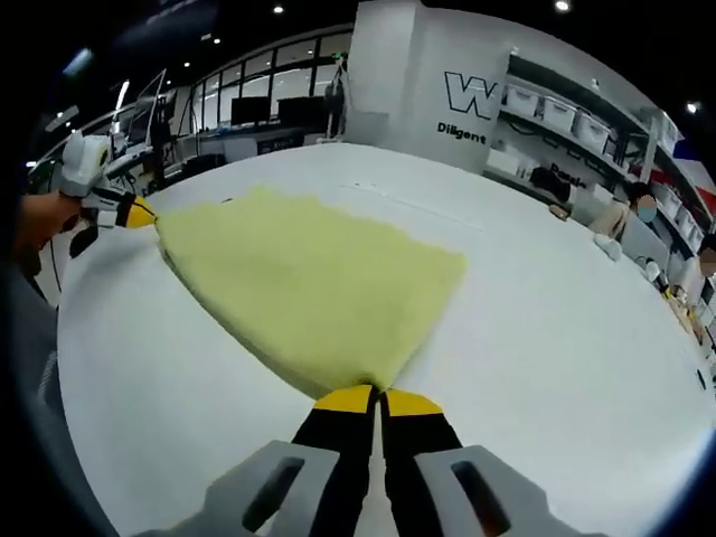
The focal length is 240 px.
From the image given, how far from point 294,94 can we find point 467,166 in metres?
2.958

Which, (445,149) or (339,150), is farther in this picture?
(445,149)

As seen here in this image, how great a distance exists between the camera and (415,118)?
206.7cm

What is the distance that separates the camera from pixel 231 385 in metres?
0.121

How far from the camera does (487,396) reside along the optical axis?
13.8 centimetres

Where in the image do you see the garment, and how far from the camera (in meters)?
(307, 285), 0.195 meters

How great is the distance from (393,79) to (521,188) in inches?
63.90

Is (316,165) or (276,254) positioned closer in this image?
(276,254)

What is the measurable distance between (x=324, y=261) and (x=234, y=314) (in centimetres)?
10.1

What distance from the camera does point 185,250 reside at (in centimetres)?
21.0

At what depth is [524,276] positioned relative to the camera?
26.6cm

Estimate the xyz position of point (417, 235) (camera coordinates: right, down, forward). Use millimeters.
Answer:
(61, -60, 306)

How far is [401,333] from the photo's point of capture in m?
0.165

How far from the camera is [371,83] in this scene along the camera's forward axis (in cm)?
177.4

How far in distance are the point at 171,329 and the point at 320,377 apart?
134mm

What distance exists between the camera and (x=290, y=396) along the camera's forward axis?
0.410ft

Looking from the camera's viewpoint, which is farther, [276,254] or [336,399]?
[276,254]

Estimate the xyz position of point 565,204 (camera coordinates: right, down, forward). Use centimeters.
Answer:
(155.6, -61.8, 135.3)
